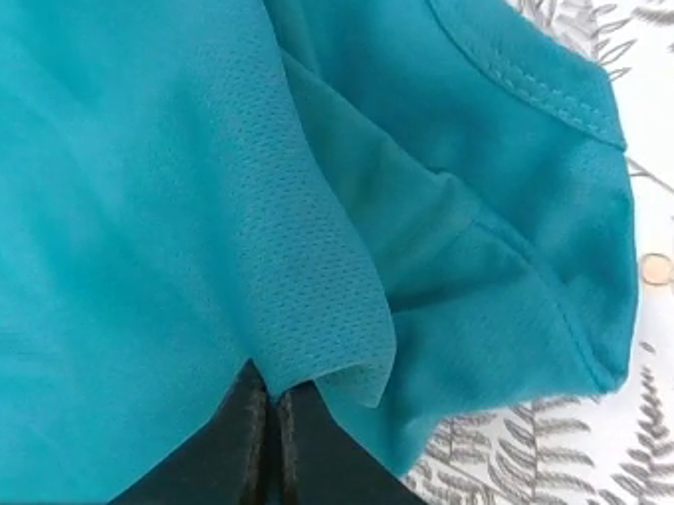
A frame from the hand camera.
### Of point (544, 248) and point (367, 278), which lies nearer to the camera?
Point (367, 278).

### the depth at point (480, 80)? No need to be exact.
About 19 cm.

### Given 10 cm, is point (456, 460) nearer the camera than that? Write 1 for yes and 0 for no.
0

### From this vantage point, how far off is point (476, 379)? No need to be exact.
About 19 cm.

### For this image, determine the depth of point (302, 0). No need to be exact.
About 19 cm.

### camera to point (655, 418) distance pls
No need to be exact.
About 20 cm.

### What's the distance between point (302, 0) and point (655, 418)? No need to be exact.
About 14 cm.

